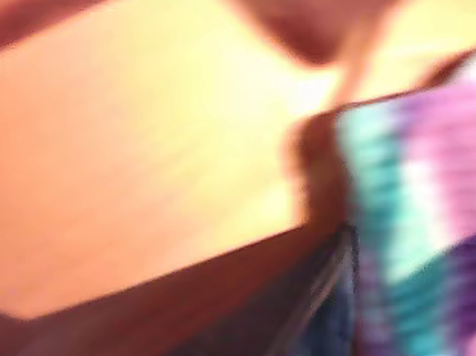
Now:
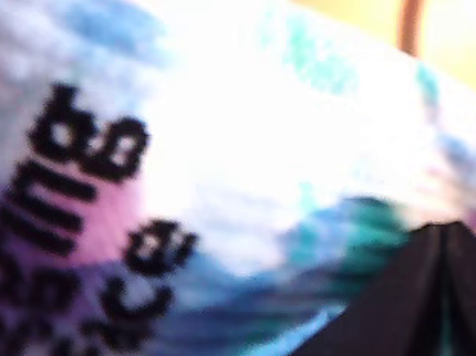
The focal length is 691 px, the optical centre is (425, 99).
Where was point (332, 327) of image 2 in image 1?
on the gripper
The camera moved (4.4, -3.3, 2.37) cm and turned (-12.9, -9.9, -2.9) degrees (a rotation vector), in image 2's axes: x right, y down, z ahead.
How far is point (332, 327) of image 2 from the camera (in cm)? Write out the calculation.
Match in image 1: it moves with the camera, so can't triangulate
Depth by eye: about 9.2 cm
